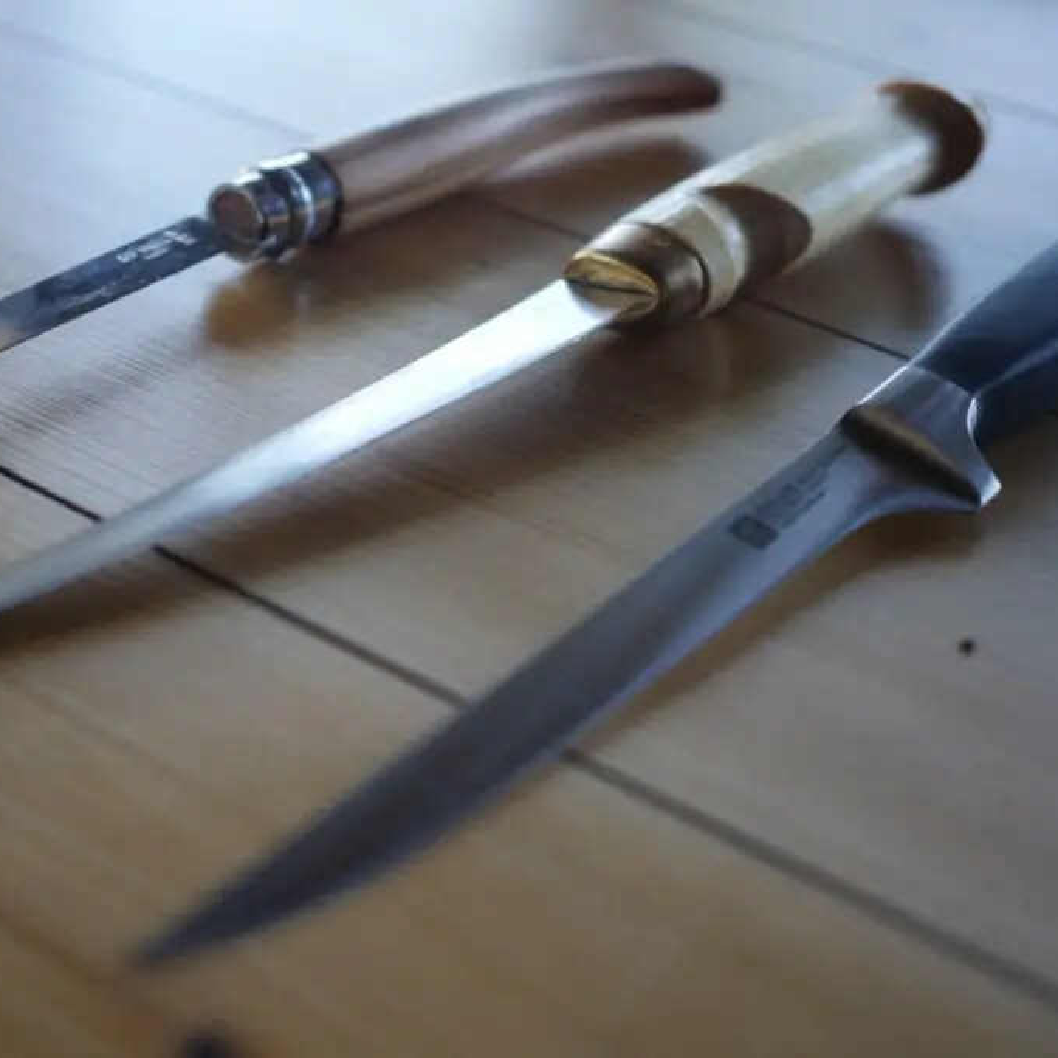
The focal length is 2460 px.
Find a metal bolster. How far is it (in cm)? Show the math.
Position in the image: (928, 426)
Endpoints: (879, 388), (998, 482)
Size in pixels = sqrt((998 - 879)^2 + (482 - 388)^2) = 152 px
Physical size ≈ 2.8 cm
Depth = focal length * physical size / size in pixels = 2460 * 2.8 / 152 = 45.3 cm
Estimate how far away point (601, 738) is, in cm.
40.1
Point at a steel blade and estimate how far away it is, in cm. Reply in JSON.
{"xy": [242, 471], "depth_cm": 42.2}
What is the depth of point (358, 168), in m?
0.506
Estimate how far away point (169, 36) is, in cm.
59.8
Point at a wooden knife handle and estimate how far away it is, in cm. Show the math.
Position in the image: (784, 202)
Endpoints: (578, 284), (981, 110)
Size in pixels = sqrt((981 - 578)^2 + (284 - 110)^2) = 439 px
Physical size ≈ 8.8 cm
Depth = focal length * physical size / size in pixels = 2460 * 8.8 / 439 = 49.3 cm
